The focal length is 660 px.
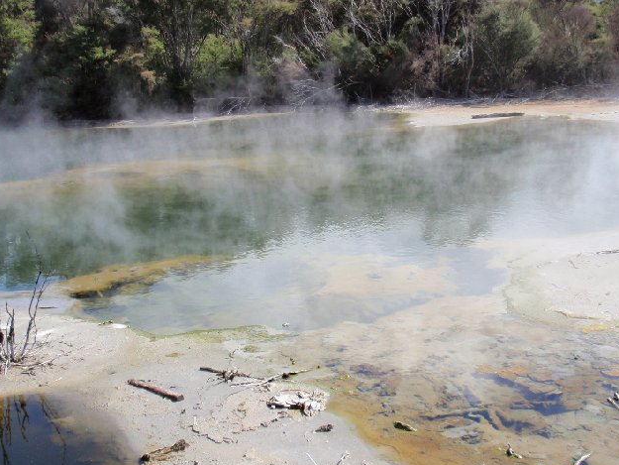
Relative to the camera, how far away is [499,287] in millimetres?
7253

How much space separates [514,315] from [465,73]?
21.0 metres

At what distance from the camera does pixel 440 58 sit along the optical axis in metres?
26.2

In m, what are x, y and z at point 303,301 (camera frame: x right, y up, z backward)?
(-0.07, -0.76, -7.25)

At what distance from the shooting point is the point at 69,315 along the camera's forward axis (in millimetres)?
7175

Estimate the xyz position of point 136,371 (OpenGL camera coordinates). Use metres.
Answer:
(-1.52, -1.22, -5.74)

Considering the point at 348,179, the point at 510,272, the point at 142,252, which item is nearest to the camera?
the point at 510,272

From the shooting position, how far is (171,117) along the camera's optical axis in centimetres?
2872

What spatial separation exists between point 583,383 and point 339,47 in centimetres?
2324

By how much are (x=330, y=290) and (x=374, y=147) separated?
10.6 metres

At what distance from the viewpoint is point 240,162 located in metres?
16.8

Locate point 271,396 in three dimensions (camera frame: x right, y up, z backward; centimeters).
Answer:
(-29, -127, -511)

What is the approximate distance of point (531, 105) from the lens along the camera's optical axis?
23088 millimetres

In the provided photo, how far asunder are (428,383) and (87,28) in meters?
27.4

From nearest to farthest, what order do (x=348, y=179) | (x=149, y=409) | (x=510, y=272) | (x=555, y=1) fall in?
(x=149, y=409) → (x=510, y=272) → (x=348, y=179) → (x=555, y=1)

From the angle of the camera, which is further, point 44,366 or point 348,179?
point 348,179

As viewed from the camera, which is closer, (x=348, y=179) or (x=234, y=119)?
(x=348, y=179)

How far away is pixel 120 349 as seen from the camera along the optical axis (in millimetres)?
6193

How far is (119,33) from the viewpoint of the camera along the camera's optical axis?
29007mm

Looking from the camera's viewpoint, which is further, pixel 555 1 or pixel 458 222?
pixel 555 1

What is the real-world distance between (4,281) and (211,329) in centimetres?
367

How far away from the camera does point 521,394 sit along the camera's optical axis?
5073 millimetres

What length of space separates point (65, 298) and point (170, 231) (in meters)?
3.07
